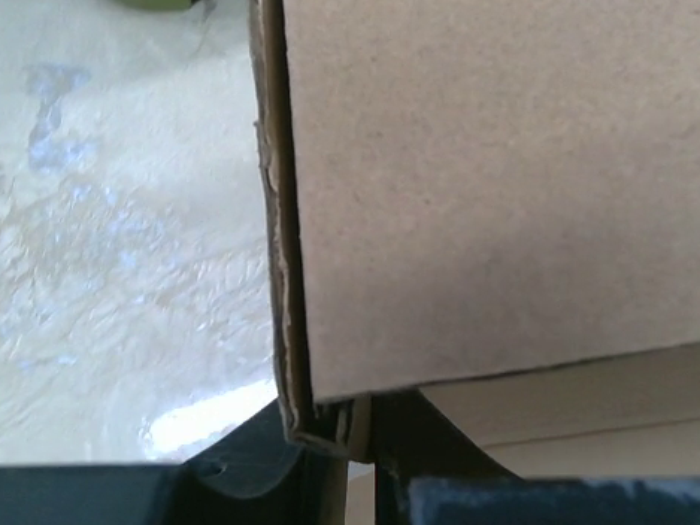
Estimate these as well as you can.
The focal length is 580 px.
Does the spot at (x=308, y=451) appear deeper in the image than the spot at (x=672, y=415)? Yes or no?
No.
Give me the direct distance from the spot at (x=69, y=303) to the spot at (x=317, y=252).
About 0.219 metres.
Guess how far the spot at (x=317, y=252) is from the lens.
About 0.071 metres.
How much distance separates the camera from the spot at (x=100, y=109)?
About 0.276 metres.
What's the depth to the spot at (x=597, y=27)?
About 0.072 metres.
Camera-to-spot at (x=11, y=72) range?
About 0.287 metres.
